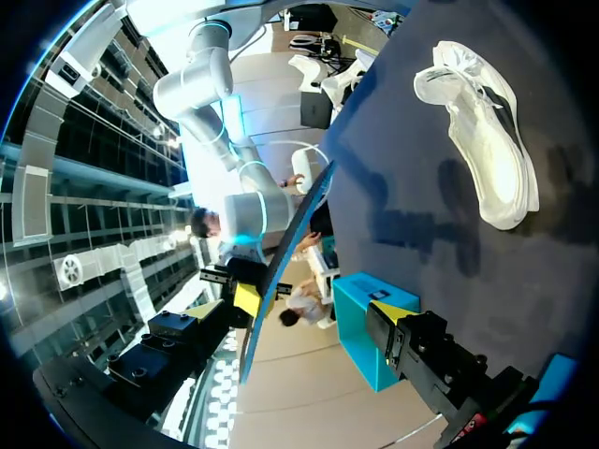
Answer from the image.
Depth check: is the spot at pixel <172, 272> in front of the spot at pixel <234, 102> from the camera's point of view?
Answer: no
Compare the depth of the spot at pixel <381, 339> and the spot at pixel <194, 246>. Which is farther? Reply in plain English.
Answer: The more distant is the spot at pixel <194, 246>.
Please determine how far apart the spot at pixel <336, 100> and the spot at pixel <177, 85> are. (Unit: metres) Roughly is fine. Reply in plain English.
Answer: Approximately 1.0 meters.
Estimate depth: the spot at pixel <336, 100>. (Unit: metres) Roughly is fine. Reply in plain English.
Answer: The depth is 1.0 meters.
Work out how far the spot at pixel <308, 308> is from the camera's viewpoint. (Unit: metres) Roughly is fine. Reply in plain English.
Answer: Somewhere near 2.0 meters.
